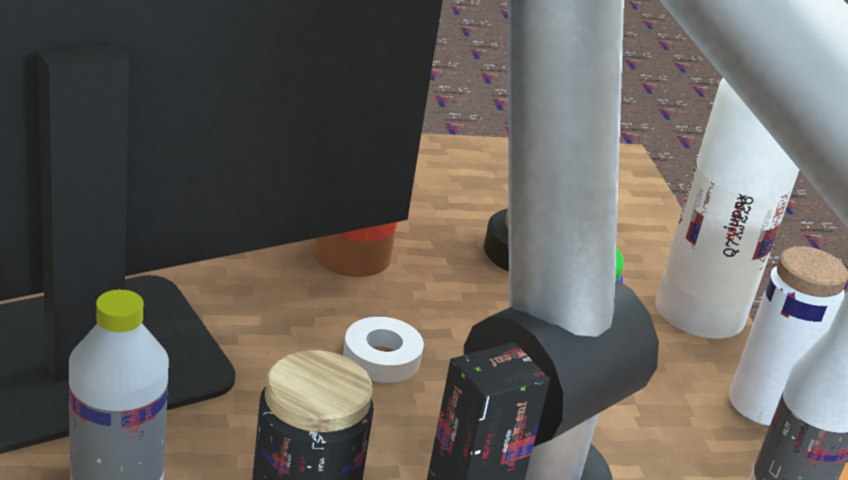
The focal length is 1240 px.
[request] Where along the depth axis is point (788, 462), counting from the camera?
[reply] Around 909 millimeters
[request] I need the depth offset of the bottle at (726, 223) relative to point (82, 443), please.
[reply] Around 255 millimeters
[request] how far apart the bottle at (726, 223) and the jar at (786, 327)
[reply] Around 130 millimeters
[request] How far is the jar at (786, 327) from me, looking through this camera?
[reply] Around 1006 millimeters
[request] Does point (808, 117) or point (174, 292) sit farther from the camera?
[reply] Point (174, 292)
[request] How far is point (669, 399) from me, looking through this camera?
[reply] Around 1076 millimeters
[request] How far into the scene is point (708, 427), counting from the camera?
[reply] Around 1051 millimeters
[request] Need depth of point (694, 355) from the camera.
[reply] Around 1137 millimeters
